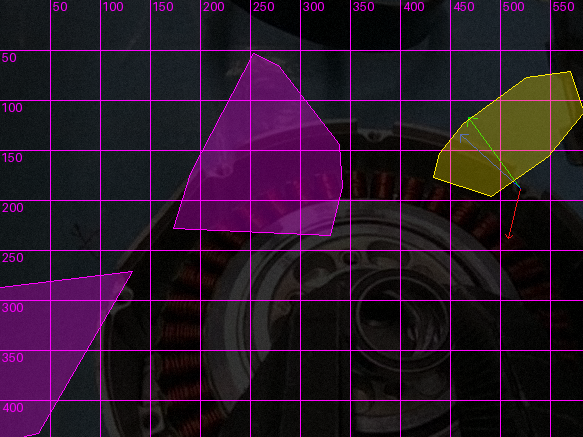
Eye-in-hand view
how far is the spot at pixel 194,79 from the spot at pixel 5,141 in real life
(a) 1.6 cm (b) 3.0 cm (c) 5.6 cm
(c) 5.6 cm
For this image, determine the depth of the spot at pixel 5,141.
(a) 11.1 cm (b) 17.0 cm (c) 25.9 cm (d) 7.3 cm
(b) 17.0 cm
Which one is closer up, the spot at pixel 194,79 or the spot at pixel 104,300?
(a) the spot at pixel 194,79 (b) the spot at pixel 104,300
(b) the spot at pixel 104,300
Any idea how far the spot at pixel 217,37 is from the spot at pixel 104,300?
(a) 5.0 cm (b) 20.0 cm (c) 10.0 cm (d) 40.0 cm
(c) 10.0 cm
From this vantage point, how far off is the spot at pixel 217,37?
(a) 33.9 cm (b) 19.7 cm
(b) 19.7 cm
